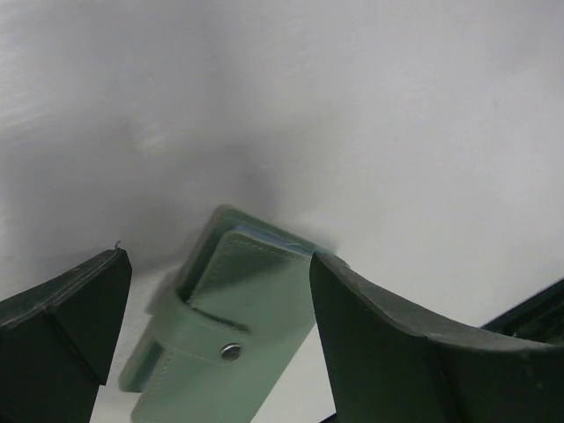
The card holder @ 233,319 within 3 in of the fingers' ends? Return JSON.
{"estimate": true}
